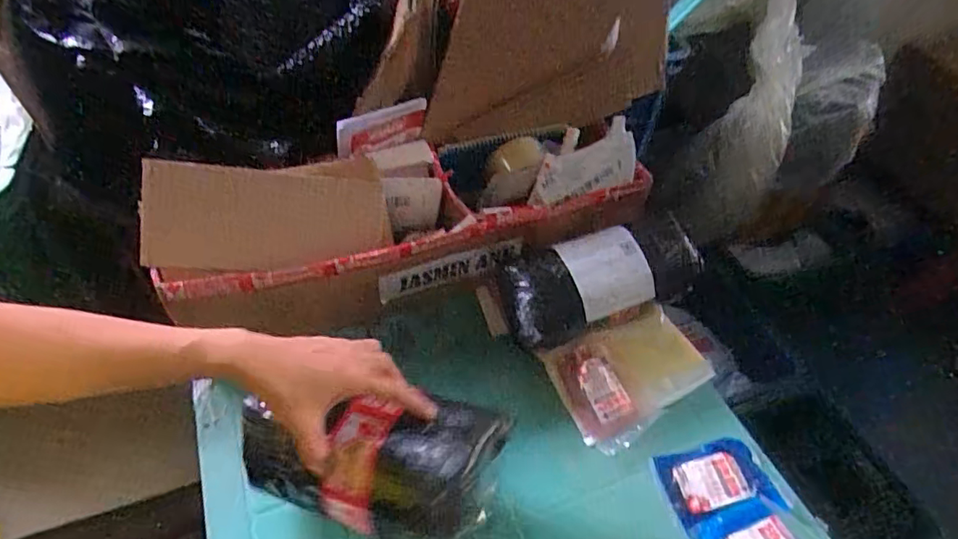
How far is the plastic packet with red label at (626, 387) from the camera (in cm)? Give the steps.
Edges: (566, 409), (692, 343)
True span ≈ 17.8 cm
Span in pixels = sqrt((692 - 566)^2 + (409 - 343)^2) = 142 px
Focal length ≈ 550 px
Distance from the camera = focal length * true span / span in pixels = 550 * 17.8 / 142 = 68.9 cm
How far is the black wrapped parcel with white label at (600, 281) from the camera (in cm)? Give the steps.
Edges: (507, 316), (689, 237)
True span ≈ 24.9 cm
Span in pixels = sqrt((689 - 507)^2 + (316 - 237)^2) = 198 px
Distance from the camera = focal length * true span / span in pixels = 550 * 24.9 / 198 = 69.2 cm
